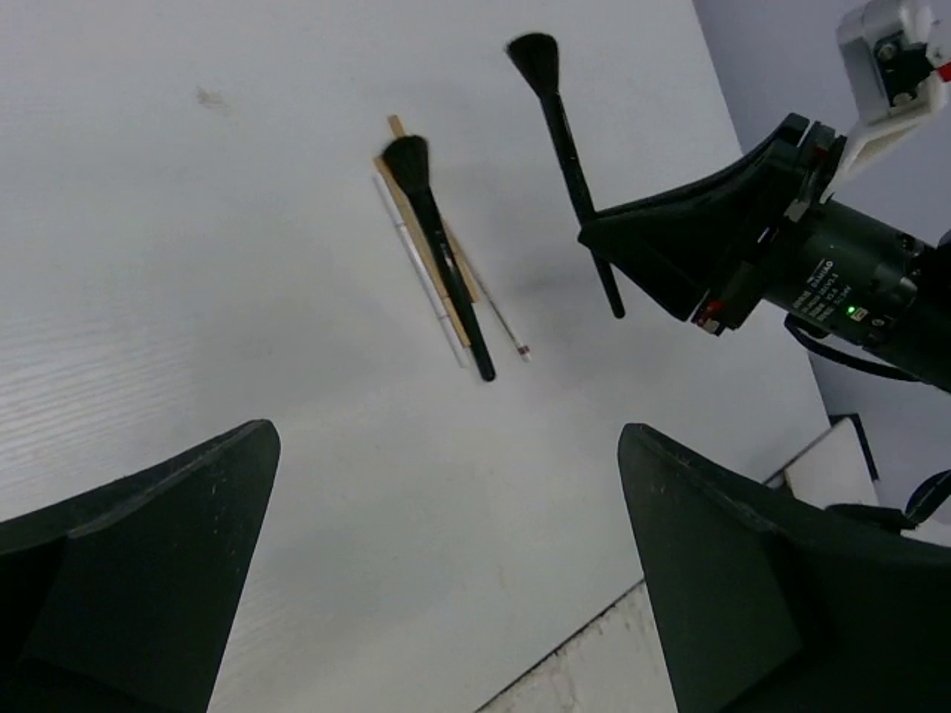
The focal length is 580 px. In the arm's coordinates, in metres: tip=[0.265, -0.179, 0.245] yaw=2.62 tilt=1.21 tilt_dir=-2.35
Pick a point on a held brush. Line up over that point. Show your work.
Held brush: at (562, 127)
Where the gripper would land: (238, 473)
Gap right in the image ≈ 0.121 m
Gap up in the image ≈ 0.188 m
Image right, in the arm's axes = (cos(yaw), sin(yaw)) = (cos(2.62), sin(2.62)) = (-0.867, 0.498)
Image up, in the arm's axes = (-sin(yaw), cos(yaw)) = (-0.498, -0.867)
Move = gap right × image right + gap up × image up = 0.121 × (-0.867, 0.498) + 0.188 × (-0.498, -0.867) = (-0.199, -0.103) m
Goal = tip + move = (0.265, -0.179) + (-0.199, -0.103) = (0.066, -0.282) m
Length of the move = √((-0.199)² + (-0.103)²) = 0.224 m
Lined up before the move (within 0.02 m)? 0.224 ≥ 0.02, so no
